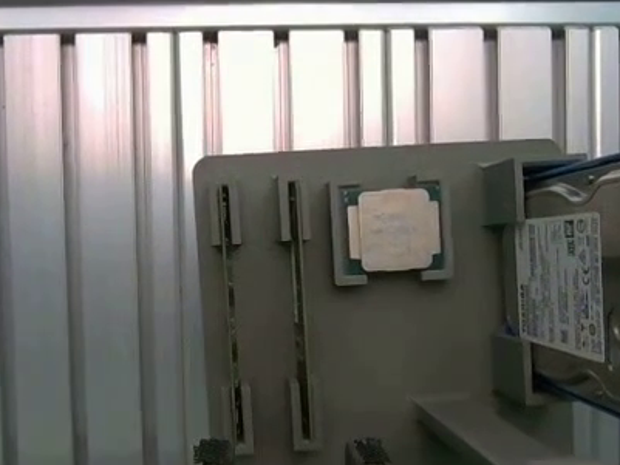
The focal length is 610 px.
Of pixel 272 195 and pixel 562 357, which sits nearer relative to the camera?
pixel 562 357

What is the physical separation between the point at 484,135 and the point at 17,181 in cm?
26.6

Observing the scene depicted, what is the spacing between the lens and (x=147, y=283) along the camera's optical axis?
336 mm

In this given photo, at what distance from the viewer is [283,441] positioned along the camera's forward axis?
1.081 feet

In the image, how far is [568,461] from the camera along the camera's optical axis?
219mm

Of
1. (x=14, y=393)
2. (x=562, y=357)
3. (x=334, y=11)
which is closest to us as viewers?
(x=562, y=357)

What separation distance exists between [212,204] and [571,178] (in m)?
0.17

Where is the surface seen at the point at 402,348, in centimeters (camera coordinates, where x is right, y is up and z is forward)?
(5.1, -6.5, 34.3)

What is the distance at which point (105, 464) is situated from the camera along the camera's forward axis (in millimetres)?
328

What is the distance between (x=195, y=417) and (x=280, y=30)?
0.23m

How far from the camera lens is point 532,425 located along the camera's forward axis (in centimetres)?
35.3

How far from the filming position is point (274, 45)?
35.3cm

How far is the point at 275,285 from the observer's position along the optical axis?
1.099 ft

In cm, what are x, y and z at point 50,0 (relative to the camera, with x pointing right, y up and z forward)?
(-14.6, 13.1, 33.7)

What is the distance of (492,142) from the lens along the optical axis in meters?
0.36

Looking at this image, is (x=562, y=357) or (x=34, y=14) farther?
(x=34, y=14)

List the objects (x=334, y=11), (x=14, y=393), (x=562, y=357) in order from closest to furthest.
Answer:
(x=562, y=357)
(x=14, y=393)
(x=334, y=11)

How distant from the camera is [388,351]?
1.121ft

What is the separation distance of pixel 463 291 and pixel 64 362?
228 mm

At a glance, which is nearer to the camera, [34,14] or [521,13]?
[34,14]

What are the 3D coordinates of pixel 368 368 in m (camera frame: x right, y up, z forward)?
(0.032, -0.076, 0.340)

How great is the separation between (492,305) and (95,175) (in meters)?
0.23

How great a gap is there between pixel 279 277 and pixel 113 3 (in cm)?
18.0
